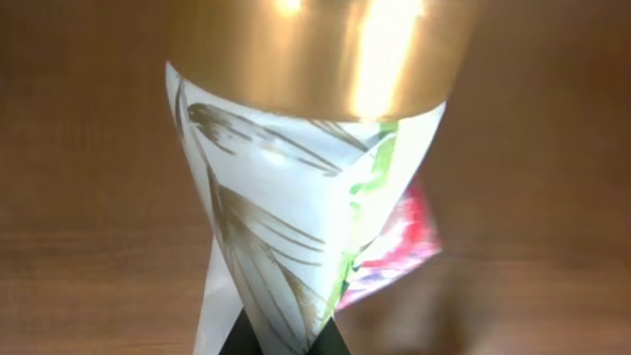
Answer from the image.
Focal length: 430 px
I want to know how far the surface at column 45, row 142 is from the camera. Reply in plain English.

Depth: 33.3 centimetres.

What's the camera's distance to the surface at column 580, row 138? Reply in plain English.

60.4 centimetres or so.

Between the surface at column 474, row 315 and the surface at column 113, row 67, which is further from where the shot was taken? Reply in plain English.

The surface at column 474, row 315 is further away.

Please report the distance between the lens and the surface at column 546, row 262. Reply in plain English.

57.1 centimetres from the camera.

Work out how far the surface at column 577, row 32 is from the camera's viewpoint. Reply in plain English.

Looks like 60.8 centimetres.

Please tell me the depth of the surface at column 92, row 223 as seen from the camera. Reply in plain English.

Roughly 34.6 centimetres from the viewpoint.

